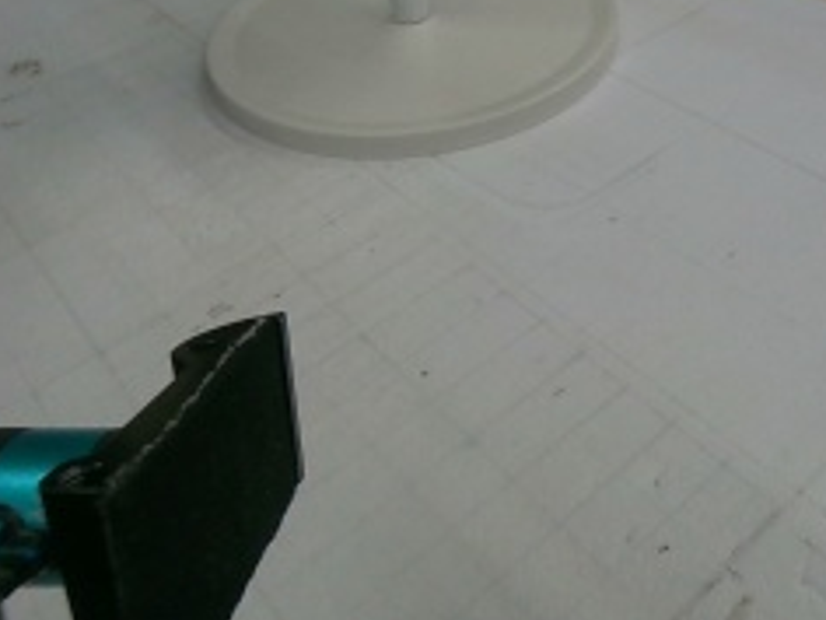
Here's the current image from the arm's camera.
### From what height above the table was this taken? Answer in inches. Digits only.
7.6

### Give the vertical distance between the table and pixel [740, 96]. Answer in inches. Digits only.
0.0

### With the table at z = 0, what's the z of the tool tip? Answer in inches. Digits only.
4.1

